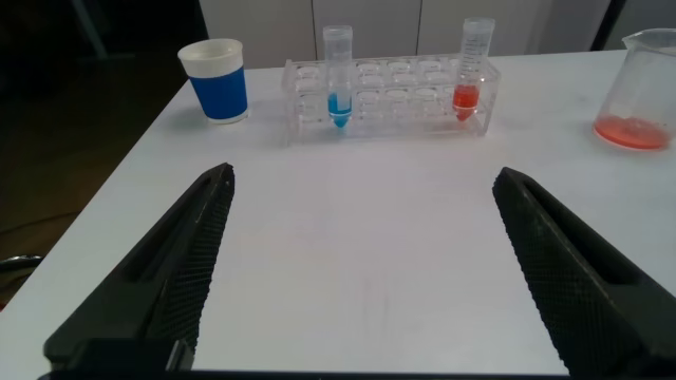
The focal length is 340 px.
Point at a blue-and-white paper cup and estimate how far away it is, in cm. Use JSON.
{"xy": [212, 61], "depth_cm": 39.7}
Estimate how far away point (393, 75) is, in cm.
39.5
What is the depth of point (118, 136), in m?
1.964
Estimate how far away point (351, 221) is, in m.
0.312
